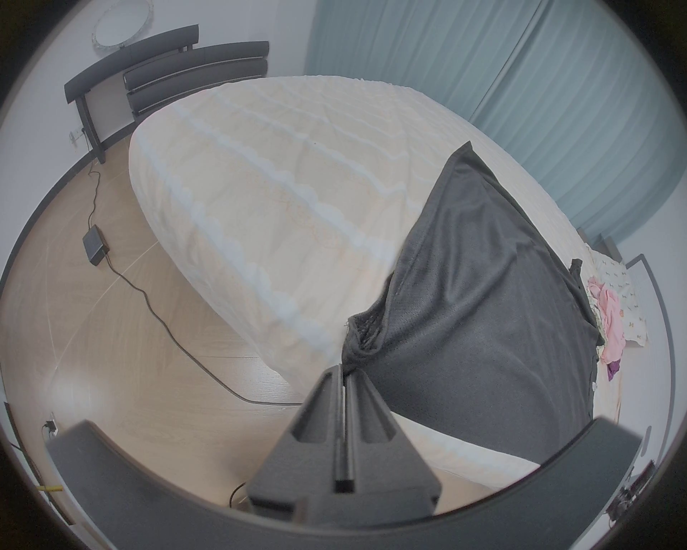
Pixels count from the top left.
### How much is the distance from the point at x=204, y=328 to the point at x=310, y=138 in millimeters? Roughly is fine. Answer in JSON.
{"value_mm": 535}

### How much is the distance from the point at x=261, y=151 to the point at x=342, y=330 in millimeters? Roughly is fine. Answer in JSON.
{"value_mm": 193}

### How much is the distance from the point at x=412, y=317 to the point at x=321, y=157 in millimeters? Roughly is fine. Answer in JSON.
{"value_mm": 182}

